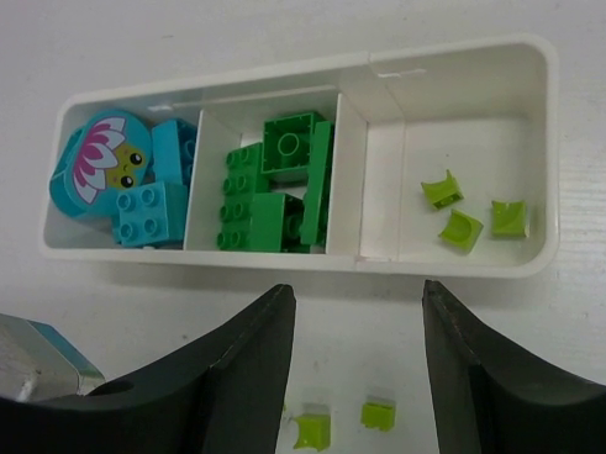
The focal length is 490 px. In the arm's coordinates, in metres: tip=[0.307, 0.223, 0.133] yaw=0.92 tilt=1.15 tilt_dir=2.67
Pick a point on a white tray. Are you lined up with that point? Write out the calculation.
White tray: at (467, 109)
Spot straight below the gripper: (444, 316)
Error right in the image: about 0.020 m
Error up in the image: about 0.104 m
Image right, in the arm's axes = (cos(yaw), sin(yaw)) = (cos(0.92), sin(0.92)) = (0.606, 0.796)
Image up, in the arm's axes = (-sin(yaw), cos(yaw)) = (-0.796, 0.606)
Move = error right * image right + error up * image up = 0.020 * (0.606, 0.796) + 0.104 * (-0.796, 0.606) = (-0.071, 0.079) m
New position = tip + move = (0.307, 0.223) + (-0.071, 0.079) = (0.236, 0.302) m
Length of the move = sqrt((-0.071)^2 + 0.079^2) = 0.106 m
Lined up (within 0.02 m)? 0.106 >= 0.02, so no
